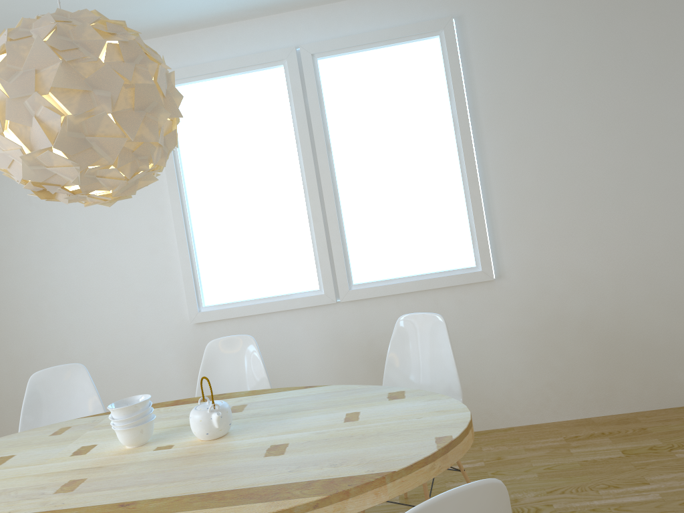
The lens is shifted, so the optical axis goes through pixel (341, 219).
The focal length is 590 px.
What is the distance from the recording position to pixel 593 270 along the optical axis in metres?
3.49

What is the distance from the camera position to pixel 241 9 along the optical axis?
3453mm

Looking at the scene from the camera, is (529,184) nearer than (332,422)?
No

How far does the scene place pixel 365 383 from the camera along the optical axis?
363cm

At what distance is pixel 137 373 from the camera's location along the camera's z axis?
3.77 metres

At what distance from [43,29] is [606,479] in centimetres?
295

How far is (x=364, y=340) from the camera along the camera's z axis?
3.63m

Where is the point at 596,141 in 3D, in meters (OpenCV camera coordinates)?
(1.49, -0.46, 3.47)

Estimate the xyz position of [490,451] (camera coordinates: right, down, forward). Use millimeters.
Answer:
(823, 1285, 3275)

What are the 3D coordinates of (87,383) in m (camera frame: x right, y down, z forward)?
(-1.28, 0.83, 2.98)

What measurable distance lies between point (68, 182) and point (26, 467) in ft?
3.46

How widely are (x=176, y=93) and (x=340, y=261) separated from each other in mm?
1815

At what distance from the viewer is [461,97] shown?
3488 millimetres

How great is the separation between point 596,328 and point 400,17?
7.19 ft

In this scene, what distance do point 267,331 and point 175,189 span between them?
1054 mm

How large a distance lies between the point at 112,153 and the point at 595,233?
2.78m

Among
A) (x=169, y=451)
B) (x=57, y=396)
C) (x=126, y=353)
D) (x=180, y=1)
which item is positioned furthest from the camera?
(x=126, y=353)

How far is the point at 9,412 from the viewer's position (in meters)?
3.87

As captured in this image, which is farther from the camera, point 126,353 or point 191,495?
point 126,353

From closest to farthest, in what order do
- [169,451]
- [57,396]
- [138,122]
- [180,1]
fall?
[138,122] < [169,451] < [57,396] < [180,1]

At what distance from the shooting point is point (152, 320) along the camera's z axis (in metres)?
3.76

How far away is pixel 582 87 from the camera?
347 centimetres

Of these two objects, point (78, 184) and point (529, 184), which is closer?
point (78, 184)
